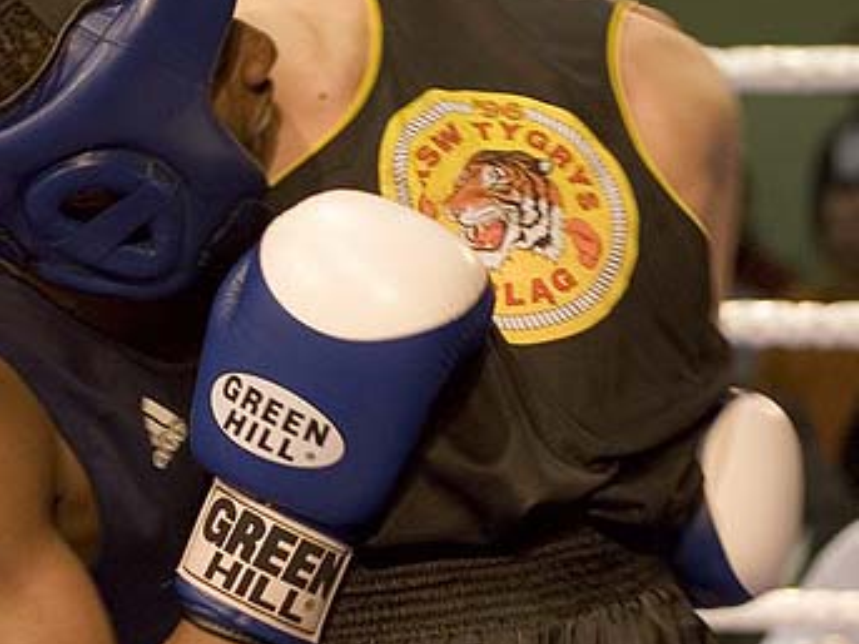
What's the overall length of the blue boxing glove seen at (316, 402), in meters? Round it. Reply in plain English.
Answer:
It's 0.3 m long.
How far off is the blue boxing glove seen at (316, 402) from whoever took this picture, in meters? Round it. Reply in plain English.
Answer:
Estimated at 2.3 m.
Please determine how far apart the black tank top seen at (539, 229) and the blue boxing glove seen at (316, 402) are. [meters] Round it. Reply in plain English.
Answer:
About 0.2 m, straight-line.
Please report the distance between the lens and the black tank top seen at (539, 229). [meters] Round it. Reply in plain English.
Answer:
Estimated at 2.4 m.
